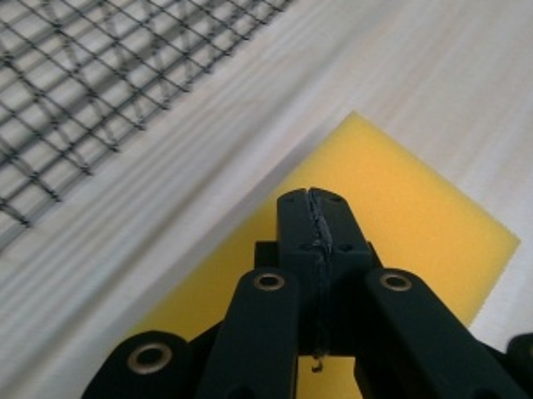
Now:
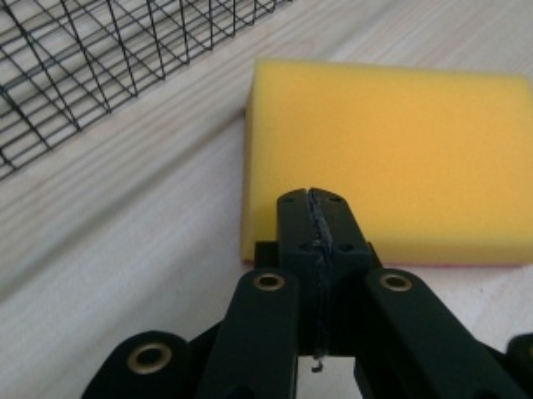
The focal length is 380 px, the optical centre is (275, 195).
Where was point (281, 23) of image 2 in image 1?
[222, 81]
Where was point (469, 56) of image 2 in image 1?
[430, 97]
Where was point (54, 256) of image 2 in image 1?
out of view
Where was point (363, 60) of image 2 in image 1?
[317, 116]
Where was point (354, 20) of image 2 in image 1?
[303, 67]
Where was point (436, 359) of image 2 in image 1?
on the gripper
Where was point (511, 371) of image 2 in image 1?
on the gripper
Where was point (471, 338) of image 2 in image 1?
on the gripper
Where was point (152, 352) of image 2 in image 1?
on the gripper
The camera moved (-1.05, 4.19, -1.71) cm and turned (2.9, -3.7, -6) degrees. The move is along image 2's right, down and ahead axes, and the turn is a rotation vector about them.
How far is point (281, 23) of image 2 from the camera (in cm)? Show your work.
Match in image 1: (222, 81)
Lens distortion: small
With the camera's turn undone = (222, 81) rotated by (-2.9, 3.7, 6) degrees = (258, 99)
Disparity in y = 99 - 23 = 76 px
Pixels from centre = 99 - 195 = -96 px
Depth = (focal length × move down - pixels from centre × move ahead) / disparity = (380 × 4.19 - (-96) × (-1.71)) / 76 = (1592.2 - 164.16) / 76 = 1428.04 / 76 = 18.8 cm
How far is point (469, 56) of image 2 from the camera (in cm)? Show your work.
Match in image 1: (430, 97)
Lens distortion: small
With the camera's turn undone = (430, 97) rotated by (-2.9, 3.7, 6) degrees = (466, 133)
Disparity in y = 133 - 56 = 77 px
Pixels from centre = 133 - 195 = -62 px
Depth = (focal length × move down - pixels from centre × move ahead) / disparity = (380 × 4.19 - (-62) × (-1.71)) / 77 = (1592.2 - 106.02) / 77 = 1486.18 / 77 = 19.3 cm
